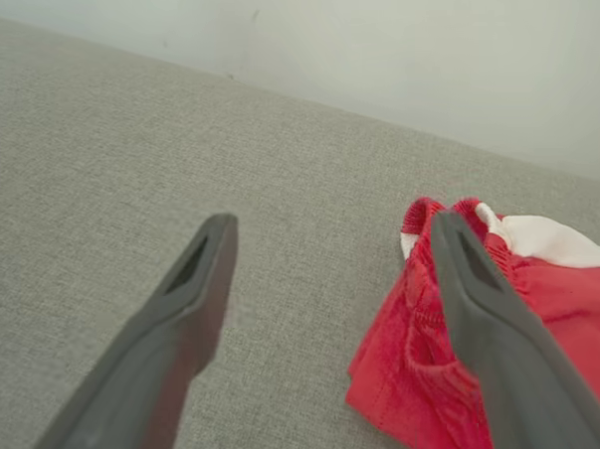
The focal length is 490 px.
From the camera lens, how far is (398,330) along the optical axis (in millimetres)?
222

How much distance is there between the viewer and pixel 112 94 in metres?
0.363

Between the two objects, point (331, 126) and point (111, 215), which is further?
point (331, 126)

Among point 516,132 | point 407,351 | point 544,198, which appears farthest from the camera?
point 516,132

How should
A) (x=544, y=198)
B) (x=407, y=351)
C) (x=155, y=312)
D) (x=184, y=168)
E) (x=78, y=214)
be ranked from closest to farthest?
(x=155, y=312)
(x=407, y=351)
(x=78, y=214)
(x=184, y=168)
(x=544, y=198)

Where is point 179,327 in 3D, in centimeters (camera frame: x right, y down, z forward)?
(-1.9, 1.7, 8.4)

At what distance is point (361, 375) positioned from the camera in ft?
0.670

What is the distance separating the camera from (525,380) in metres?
0.069

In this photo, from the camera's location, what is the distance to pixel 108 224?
10.45 inches

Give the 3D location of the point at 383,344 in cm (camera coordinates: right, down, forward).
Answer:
(3.7, 5.2, 21.7)

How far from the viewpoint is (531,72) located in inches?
18.59

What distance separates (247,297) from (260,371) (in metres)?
0.038

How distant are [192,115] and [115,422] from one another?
30.9 cm

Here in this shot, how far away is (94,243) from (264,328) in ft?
0.317

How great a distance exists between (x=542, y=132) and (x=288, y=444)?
1.490 feet

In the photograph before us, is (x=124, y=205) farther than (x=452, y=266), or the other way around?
(x=124, y=205)

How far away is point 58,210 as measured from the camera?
0.269 meters

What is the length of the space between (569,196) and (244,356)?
0.905 feet

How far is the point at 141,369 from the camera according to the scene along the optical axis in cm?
7.6

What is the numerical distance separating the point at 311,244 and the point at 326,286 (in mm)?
29

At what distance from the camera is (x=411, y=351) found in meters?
0.206

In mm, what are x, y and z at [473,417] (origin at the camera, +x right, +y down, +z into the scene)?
(63, 70, 179)

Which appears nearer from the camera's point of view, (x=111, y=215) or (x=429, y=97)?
(x=111, y=215)
